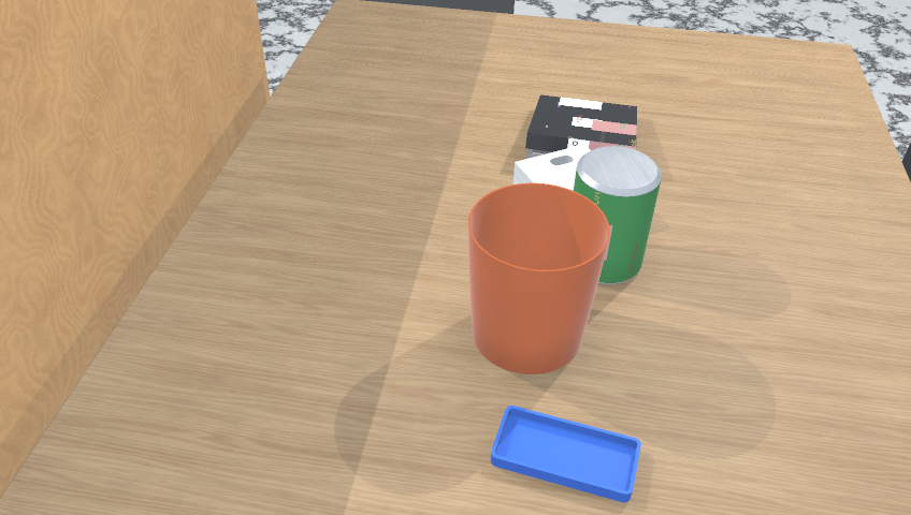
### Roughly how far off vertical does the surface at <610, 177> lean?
90 degrees.

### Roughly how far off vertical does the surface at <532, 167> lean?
90 degrees.

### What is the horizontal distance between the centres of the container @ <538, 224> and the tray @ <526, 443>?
0.130 metres.

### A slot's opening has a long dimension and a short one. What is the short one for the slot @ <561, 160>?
0.013 metres.

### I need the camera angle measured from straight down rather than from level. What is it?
49 degrees.

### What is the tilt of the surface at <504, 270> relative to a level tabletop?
89 degrees.

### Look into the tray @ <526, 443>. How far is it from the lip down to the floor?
0.008 metres.

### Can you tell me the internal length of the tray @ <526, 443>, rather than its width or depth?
0.100 metres.

